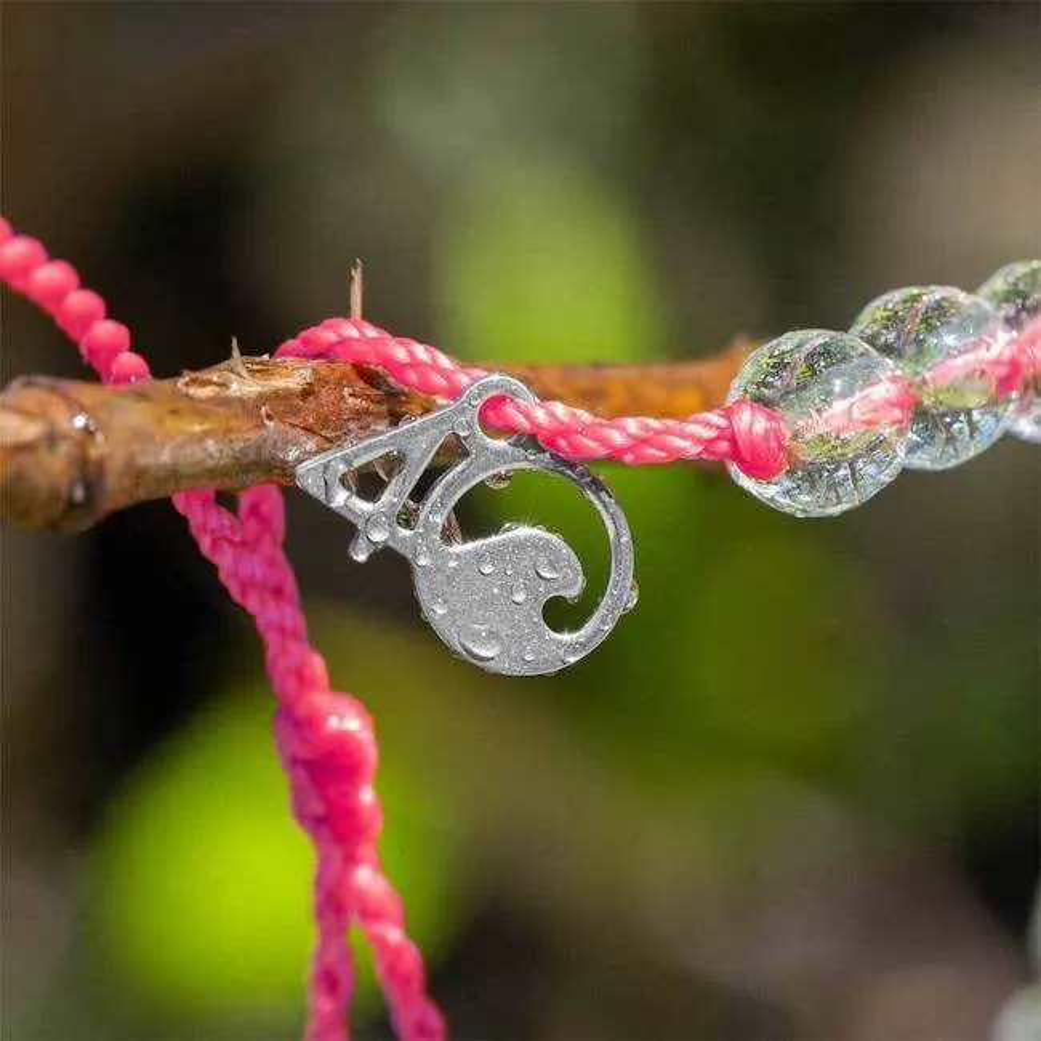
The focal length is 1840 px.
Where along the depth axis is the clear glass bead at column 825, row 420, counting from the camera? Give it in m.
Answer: About 0.071 m from the camera.
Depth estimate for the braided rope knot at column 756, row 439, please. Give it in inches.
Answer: It's about 2.7 in away.
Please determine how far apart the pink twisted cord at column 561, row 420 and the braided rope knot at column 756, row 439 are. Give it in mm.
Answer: It comes to 8 mm.
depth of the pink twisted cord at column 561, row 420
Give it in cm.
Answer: I'd say 6.6 cm.
